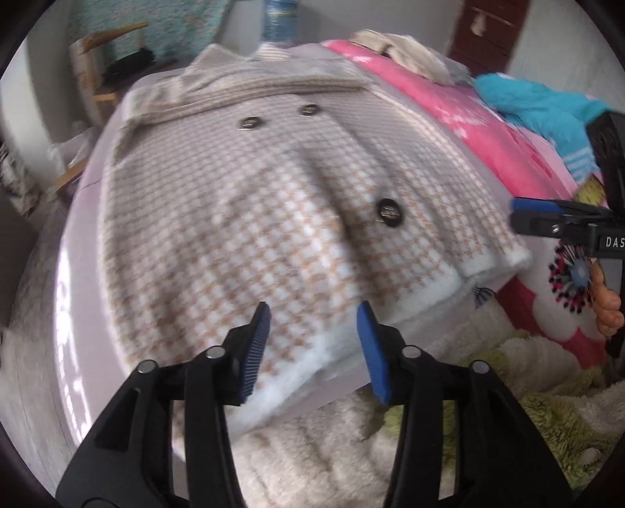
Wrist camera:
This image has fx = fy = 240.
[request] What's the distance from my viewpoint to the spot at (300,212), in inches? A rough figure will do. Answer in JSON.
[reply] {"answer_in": 7}
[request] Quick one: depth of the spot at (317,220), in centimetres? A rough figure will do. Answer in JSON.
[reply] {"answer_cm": 16}
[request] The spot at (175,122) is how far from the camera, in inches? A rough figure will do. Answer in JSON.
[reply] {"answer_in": 9}
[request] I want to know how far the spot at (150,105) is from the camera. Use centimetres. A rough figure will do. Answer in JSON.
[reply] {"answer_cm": 23}
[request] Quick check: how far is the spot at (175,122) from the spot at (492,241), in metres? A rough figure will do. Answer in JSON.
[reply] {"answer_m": 0.39}
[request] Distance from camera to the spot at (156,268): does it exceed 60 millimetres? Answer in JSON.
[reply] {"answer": true}
